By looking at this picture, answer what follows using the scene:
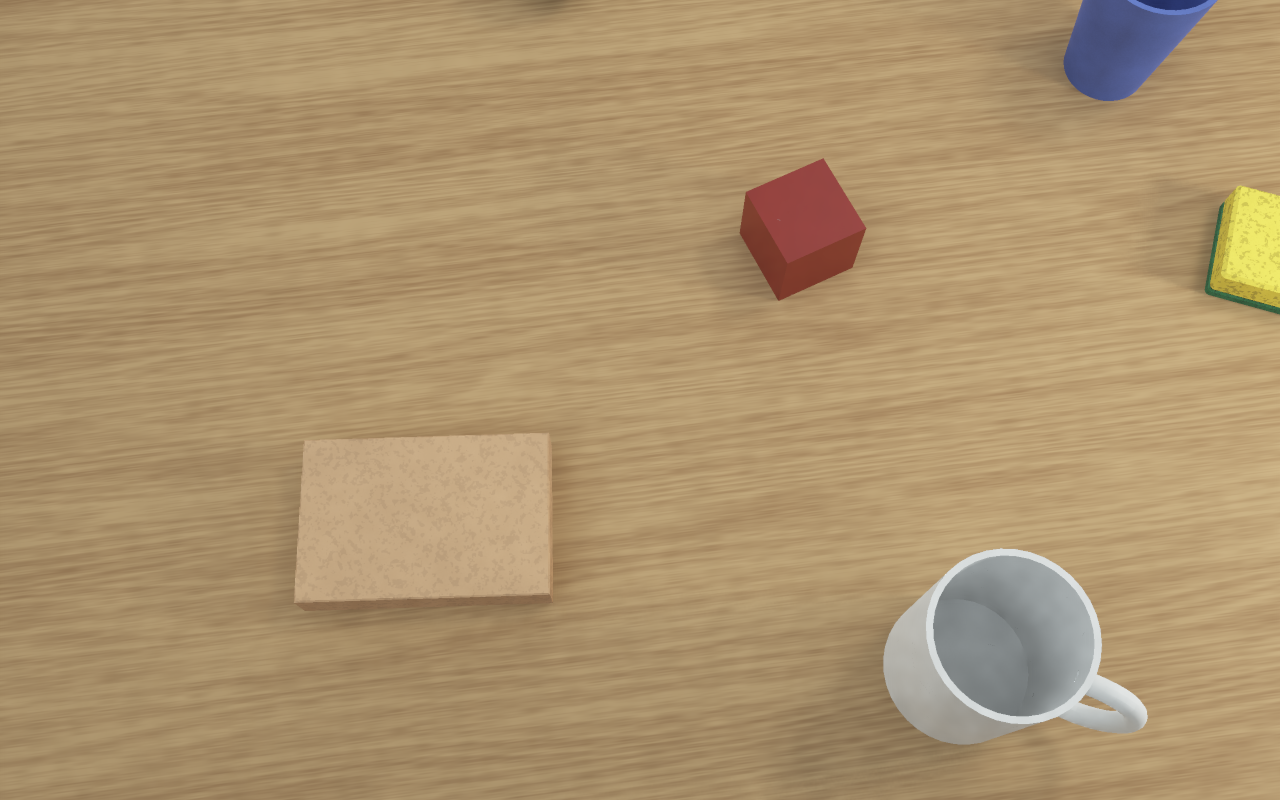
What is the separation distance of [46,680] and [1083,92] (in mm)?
651

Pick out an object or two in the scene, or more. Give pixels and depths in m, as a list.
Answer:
- cube (801,229): 0.655 m
- box (425,522): 0.625 m

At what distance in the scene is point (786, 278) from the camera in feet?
2.186

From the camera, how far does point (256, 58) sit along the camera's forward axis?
0.747 meters

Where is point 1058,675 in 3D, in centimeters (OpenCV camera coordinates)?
(19.0, 12.5, 56.8)

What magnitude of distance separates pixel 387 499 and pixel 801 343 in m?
0.236

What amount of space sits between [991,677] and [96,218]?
54.6 centimetres

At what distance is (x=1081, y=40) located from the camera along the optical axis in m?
0.706

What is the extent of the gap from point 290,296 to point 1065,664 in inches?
17.44

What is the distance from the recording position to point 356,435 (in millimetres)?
666

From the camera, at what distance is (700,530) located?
2.125 ft

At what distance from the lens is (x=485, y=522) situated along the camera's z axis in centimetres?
62.5

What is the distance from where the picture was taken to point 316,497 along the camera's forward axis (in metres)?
0.630

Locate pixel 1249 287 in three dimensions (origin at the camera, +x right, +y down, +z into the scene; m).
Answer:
(0.327, -0.060, 0.672)

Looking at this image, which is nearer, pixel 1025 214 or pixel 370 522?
pixel 370 522

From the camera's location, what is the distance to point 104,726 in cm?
61.5

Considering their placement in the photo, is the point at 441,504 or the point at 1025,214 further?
the point at 1025,214
